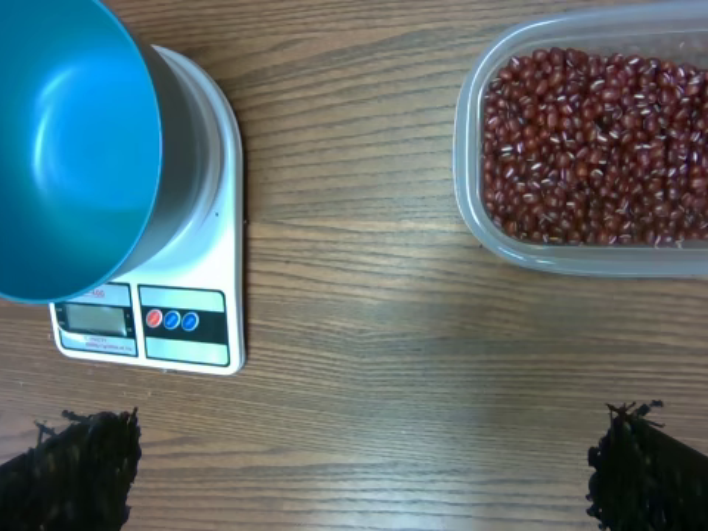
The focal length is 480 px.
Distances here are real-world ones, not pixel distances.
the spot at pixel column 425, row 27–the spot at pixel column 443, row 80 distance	35 mm
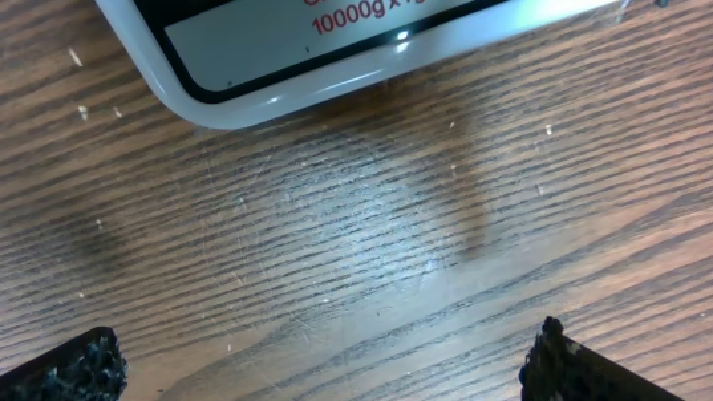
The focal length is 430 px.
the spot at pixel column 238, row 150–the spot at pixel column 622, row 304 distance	116 mm
